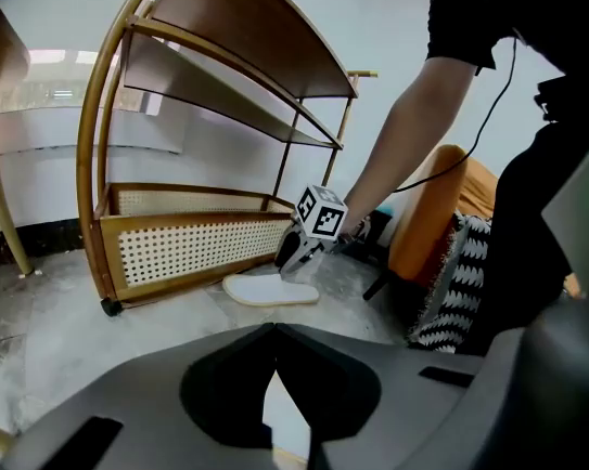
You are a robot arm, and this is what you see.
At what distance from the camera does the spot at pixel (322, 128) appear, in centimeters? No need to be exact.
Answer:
41cm
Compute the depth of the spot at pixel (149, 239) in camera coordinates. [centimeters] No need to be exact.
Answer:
20cm
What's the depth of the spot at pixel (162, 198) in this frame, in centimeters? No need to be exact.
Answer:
41cm
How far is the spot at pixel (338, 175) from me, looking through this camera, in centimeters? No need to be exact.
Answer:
107cm
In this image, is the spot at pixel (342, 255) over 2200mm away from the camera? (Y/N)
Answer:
N
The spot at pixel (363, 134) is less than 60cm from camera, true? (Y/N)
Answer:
N
